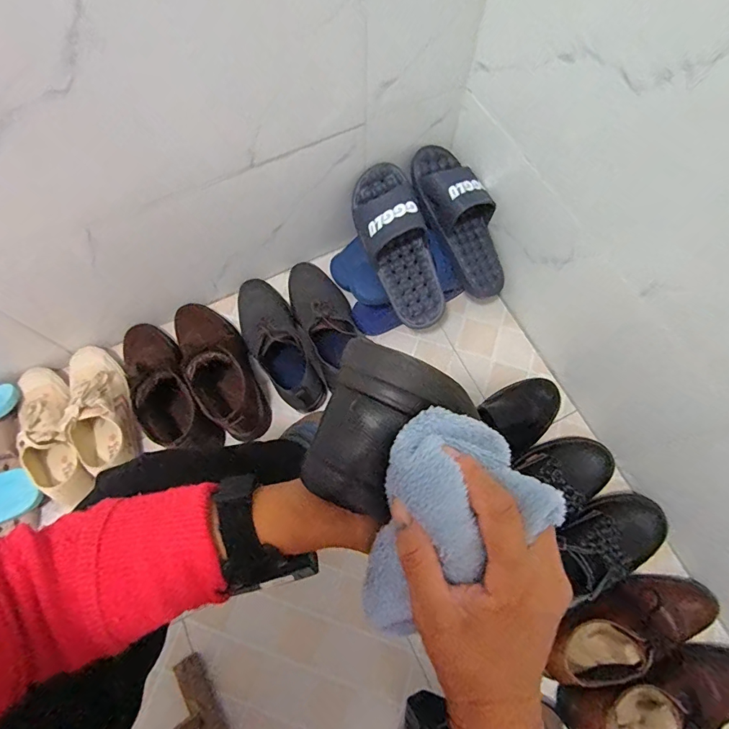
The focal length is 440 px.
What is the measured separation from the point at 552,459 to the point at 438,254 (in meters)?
0.379

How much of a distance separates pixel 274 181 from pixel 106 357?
453 mm

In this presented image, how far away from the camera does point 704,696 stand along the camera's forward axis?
0.635 m

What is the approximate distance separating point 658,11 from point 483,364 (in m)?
0.542

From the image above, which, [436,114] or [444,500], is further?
[436,114]

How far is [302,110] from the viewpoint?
600 mm

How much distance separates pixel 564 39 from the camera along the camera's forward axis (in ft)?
1.980

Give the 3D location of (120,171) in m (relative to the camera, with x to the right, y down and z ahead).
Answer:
(-0.312, -0.247, 0.565)

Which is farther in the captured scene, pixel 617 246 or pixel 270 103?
pixel 617 246

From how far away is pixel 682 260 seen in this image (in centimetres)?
70.2

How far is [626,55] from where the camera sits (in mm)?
595

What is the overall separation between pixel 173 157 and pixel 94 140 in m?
0.093

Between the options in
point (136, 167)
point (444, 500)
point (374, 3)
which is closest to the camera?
point (444, 500)

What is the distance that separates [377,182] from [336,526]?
62.1 centimetres

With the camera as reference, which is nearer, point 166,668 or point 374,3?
point 374,3

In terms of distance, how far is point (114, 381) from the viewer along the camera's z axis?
79.2cm

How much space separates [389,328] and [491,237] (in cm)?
25.6

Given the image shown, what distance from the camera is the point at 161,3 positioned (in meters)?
0.438

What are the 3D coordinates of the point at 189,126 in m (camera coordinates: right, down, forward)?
(-0.221, -0.301, 0.559)

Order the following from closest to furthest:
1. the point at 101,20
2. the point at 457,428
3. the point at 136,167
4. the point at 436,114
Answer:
the point at 457,428, the point at 101,20, the point at 136,167, the point at 436,114

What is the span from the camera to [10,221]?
1.851ft

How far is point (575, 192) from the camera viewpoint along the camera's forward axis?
0.729 meters

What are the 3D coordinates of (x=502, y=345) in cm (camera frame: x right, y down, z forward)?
(26.1, -3.6, 83.6)
